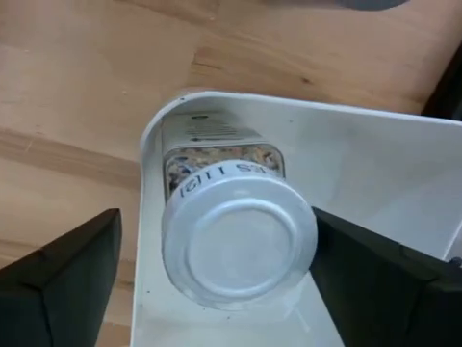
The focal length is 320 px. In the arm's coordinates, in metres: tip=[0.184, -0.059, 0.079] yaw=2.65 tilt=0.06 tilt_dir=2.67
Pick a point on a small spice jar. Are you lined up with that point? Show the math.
Small spice jar: at (233, 226)
Spot straight below the gripper: (219, 225)
Gap right in the picture: about 0.001 m
Gap up in the picture: about 0.012 m
Picture right, in the arm's axes = (cos(yaw), sin(yaw)) = (cos(2.65), sin(2.65)) = (-0.882, 0.472)
Picture up, in the arm's axes = (-sin(yaw), cos(yaw)) = (-0.472, -0.882)
Move = gap right * picture right + gap up * picture up = 0.001 * (-0.882, 0.472) + 0.012 * (-0.472, -0.882) = (-0.007, -0.010) m
New position = tip + move = (0.184, -0.059) + (-0.007, -0.010) = (0.177, -0.069) m
Distance to move = sqrt((-0.007)^2 + (-0.010)^2) = 0.012 m
Lined up (within 0.02 m)? 0.012 < 0.02, so yes
